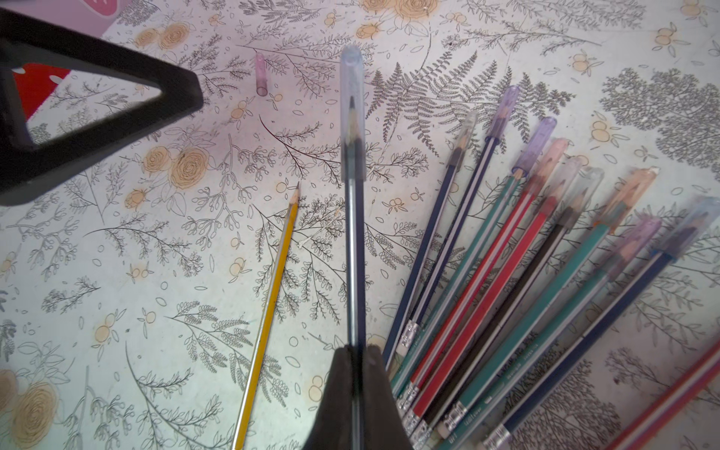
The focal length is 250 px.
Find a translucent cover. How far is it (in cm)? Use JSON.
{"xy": [541, 135], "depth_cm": 18.2}
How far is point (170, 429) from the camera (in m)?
0.168
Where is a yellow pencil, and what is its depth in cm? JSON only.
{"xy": [263, 333], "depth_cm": 17.2}
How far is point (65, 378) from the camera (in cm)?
19.2
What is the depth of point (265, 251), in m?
0.196
